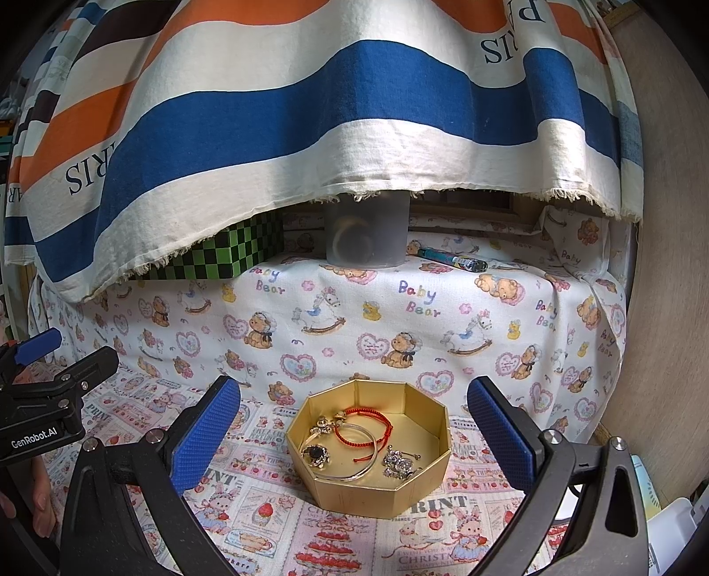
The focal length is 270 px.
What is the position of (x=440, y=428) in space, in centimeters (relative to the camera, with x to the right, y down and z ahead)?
(7.4, 11.2, 20.8)

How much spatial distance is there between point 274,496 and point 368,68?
30.4 cm

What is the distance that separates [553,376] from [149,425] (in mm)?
411

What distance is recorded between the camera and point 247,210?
19.7 centimetres

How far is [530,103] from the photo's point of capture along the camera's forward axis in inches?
6.18

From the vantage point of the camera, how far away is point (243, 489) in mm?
158

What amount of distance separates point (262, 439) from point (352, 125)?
0.261 m

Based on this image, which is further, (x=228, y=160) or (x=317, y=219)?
(x=317, y=219)

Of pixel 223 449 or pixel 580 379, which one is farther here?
pixel 580 379

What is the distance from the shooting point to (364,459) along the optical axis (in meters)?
0.196

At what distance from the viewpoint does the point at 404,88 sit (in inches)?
5.41

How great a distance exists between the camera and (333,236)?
240mm

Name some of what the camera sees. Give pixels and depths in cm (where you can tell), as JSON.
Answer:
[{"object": "dark-stone ring", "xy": [316, 454]}, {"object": "gold octagonal box", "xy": [355, 492], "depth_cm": 13.5}, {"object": "pen", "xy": [452, 259], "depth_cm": 24.4}, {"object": "red cord bracelet", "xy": [370, 428]}, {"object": "green checkered box", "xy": [231, 253], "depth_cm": 20.5}, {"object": "frosted plastic cup", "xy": [368, 235], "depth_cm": 23.1}]

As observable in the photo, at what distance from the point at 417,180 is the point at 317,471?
0.747ft

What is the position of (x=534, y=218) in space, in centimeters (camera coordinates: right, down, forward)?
(25.8, -11.5, 31.5)

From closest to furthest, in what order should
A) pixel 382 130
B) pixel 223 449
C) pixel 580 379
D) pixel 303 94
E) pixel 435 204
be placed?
pixel 382 130 < pixel 303 94 < pixel 223 449 < pixel 580 379 < pixel 435 204

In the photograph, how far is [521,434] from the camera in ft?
0.214

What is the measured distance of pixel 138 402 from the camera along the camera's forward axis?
0.747 ft
